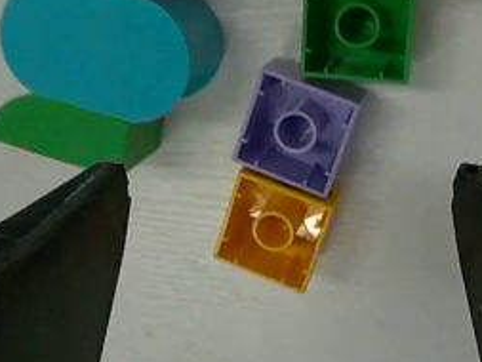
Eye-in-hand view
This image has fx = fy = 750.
### Of the rounded teal lego seen at (88, 46) and the small orange lego seen at (275, 231), how many sit further right in the photo than the small orange lego seen at (275, 231): one or none?
none

### A curtain drawn across the picture starting from the right side would cover which first, the rounded teal lego seen at (88, 46) or the small orange lego seen at (275, 231)?
the small orange lego

### In image coordinates where y increases downward, which object has the bigger y value: the small orange lego seen at (275, 231) or the rounded teal lego seen at (88, 46)?
the small orange lego

